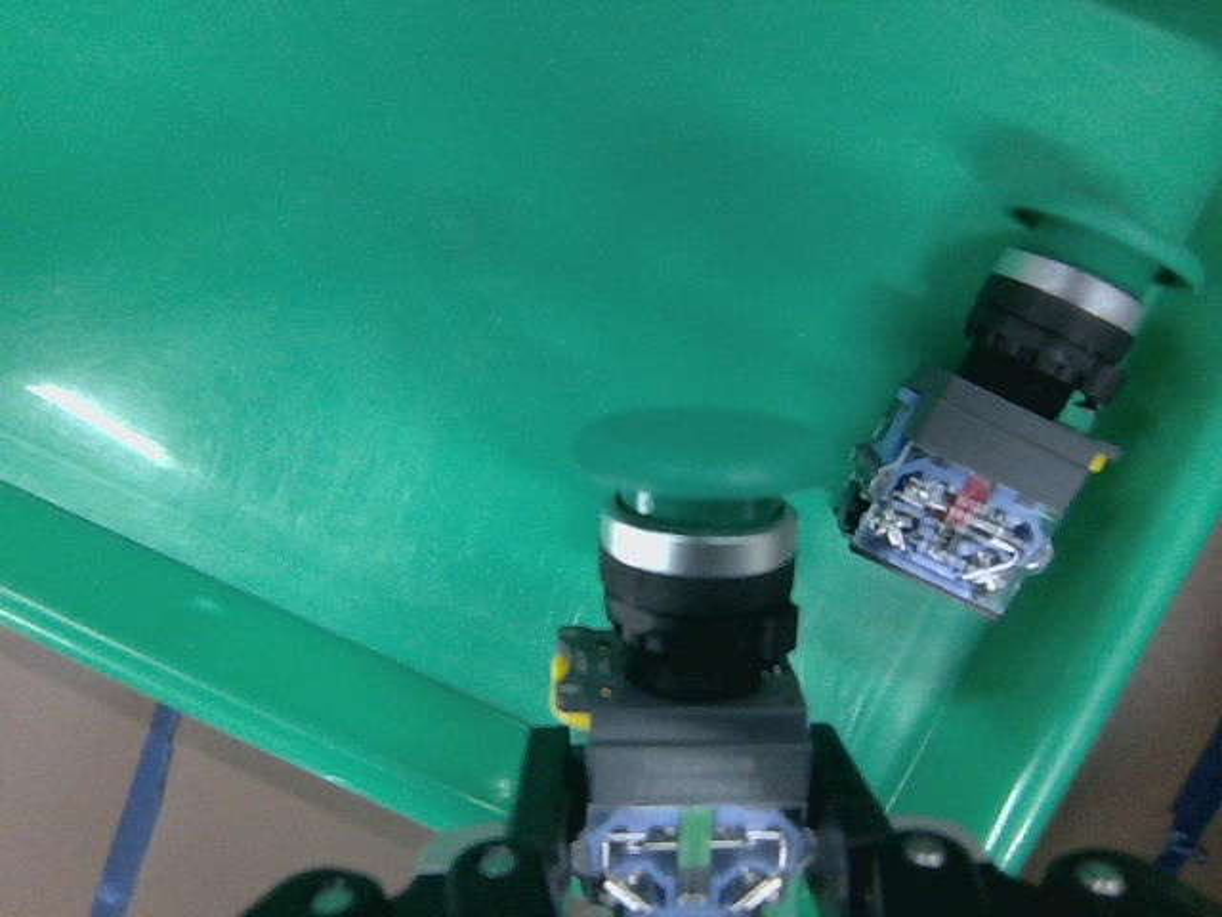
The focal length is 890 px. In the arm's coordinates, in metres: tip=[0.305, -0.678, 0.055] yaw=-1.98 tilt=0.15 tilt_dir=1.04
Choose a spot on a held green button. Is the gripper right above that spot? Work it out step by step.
Held green button: at (692, 545)
Where the gripper would land: (697, 677)
Gap right in the picture ~ 0.004 m
Gap up in the picture ~ 0.046 m
Picture right, in the arm's axes = (cos(yaw), sin(yaw)) = (cos(-1.98), sin(-1.98)) = (-0.398, -0.917)
Picture up, in the arm's axes = (-sin(yaw), cos(yaw)) = (0.917, -0.398)
Move = gap right * picture right + gap up * picture up = 0.004 * (-0.398, -0.917) + 0.046 * (0.917, -0.398) = (0.041, -0.022) m
New position = tip + move = (0.305, -0.678) + (0.041, -0.022) = (0.346, -0.700) m
Length of the move = sqrt(0.041**2 + (-0.022)**2) = 0.047 m
Lined up (within 0.02 m)? 0.047 >= 0.02, so no
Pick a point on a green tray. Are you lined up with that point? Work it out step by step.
Green tray: at (344, 268)
Where the gripper would land: (697, 677)
Gap right in the picture ~ -0.082 m
Gap up in the picture ~ 0.099 m
Picture right, in the arm's axes = (cos(yaw), sin(yaw)) = (cos(-1.98), sin(-1.98)) = (-0.398, -0.917)
Picture up, in the arm's axes = (-sin(yaw), cos(yaw)) = (0.917, -0.398)
Move = gap right * picture right + gap up * picture up = -0.082 * (-0.398, -0.917) + 0.099 * (0.917, -0.398) = (0.123, 0.036) m
New position = tip + move = (0.305, -0.678) + (0.123, 0.036) = (0.428, -0.642) m
Length of the move = sqrt(0.123**2 + 0.036**2) = 0.128 m
Lined up (within 0.02 m)? 0.128 >= 0.02, so no
